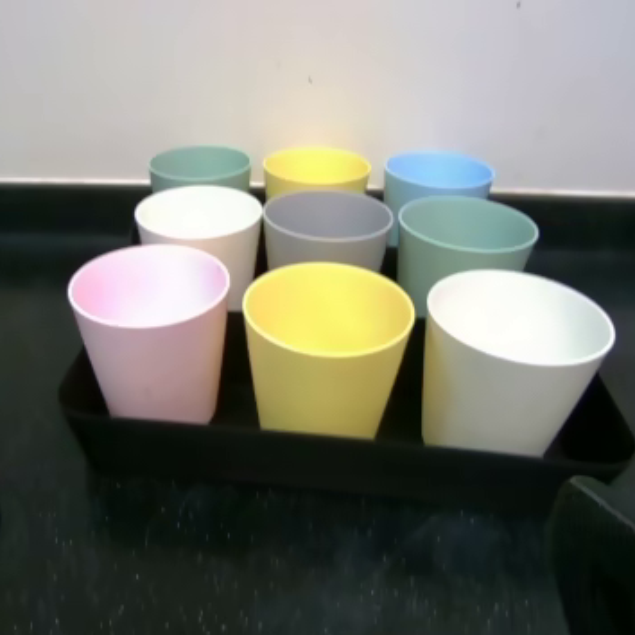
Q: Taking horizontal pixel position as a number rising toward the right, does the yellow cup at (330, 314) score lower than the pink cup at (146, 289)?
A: No.
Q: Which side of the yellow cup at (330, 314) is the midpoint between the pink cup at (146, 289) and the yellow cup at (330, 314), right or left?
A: Left.
